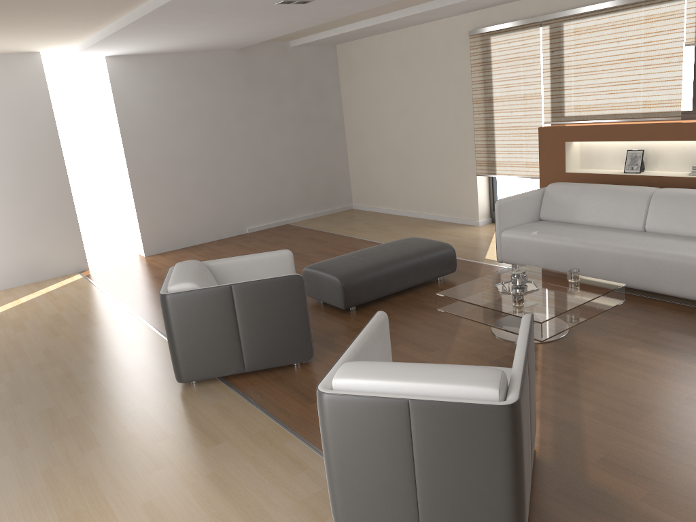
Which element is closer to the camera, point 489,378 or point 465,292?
point 489,378

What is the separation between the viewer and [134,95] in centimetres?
751

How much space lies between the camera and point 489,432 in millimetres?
2056

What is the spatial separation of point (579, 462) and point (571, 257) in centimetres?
260

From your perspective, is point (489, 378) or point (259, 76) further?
point (259, 76)

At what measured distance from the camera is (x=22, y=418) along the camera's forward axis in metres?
3.77

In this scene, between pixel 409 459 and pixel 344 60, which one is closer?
pixel 409 459

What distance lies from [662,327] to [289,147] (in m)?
6.07

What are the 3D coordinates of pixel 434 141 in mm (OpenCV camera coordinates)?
(1131, -1566, 7868)

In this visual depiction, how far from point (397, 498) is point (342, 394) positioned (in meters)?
0.45

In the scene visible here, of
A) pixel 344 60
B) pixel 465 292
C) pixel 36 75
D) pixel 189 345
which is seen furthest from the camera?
pixel 344 60

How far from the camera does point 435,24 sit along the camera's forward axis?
291 inches

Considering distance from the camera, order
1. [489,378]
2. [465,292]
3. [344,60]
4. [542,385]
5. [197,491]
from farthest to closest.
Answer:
[344,60], [465,292], [542,385], [197,491], [489,378]

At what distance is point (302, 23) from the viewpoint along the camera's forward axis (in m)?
6.28

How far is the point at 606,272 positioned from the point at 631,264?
8.9 inches

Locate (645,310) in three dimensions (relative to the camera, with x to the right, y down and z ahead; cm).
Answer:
(216, 36, 438)

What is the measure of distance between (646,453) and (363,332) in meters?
1.40

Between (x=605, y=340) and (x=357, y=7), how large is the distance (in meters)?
3.68

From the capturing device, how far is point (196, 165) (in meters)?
8.11

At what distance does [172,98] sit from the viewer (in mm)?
7790

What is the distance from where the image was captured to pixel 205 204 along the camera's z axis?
8276 mm

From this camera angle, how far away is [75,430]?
140 inches

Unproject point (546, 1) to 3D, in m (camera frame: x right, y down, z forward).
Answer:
(2.01, -2.62, 6.10)
